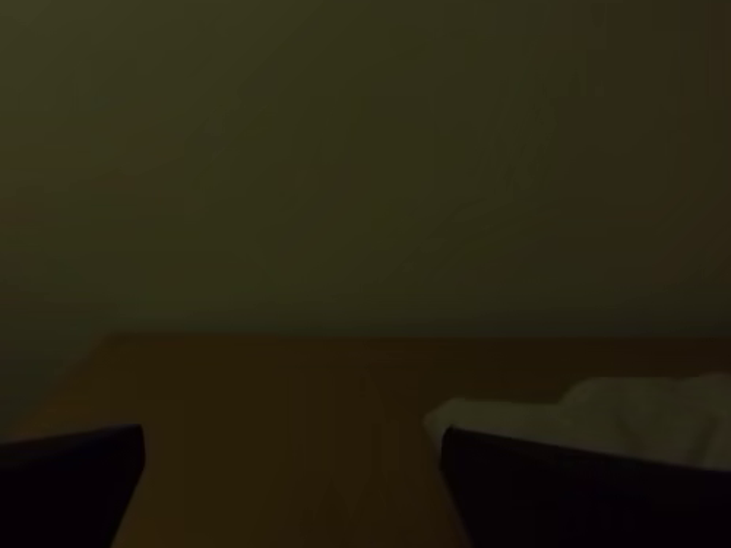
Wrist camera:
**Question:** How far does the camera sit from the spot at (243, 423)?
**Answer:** Maybe 0.35 m.

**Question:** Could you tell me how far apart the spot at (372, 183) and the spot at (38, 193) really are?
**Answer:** They're about 0.41 m apart.

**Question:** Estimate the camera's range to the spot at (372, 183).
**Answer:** It's 0.56 m away.

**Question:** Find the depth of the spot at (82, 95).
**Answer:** About 0.50 m.

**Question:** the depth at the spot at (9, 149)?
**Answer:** 0.51 m from the camera.

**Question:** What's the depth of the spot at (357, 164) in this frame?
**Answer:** Close to 0.56 m.

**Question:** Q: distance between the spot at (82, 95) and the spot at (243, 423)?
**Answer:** ~0.43 m

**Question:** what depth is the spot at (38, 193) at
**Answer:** Around 0.52 m.

